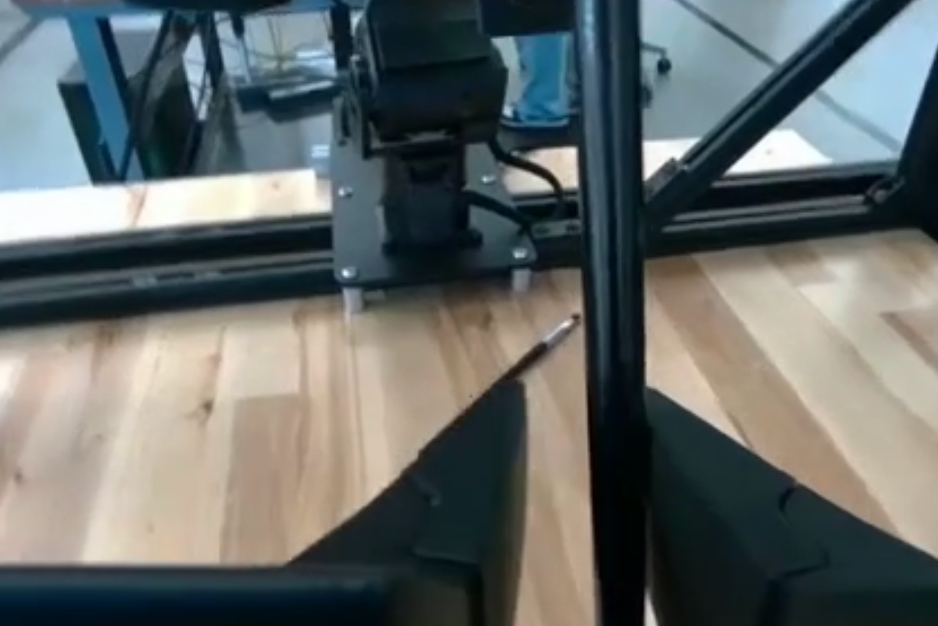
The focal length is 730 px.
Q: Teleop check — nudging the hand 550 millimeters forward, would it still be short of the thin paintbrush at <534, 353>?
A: no
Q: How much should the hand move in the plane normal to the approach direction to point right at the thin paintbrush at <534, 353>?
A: 1 millimeter right, 115 millimeters down
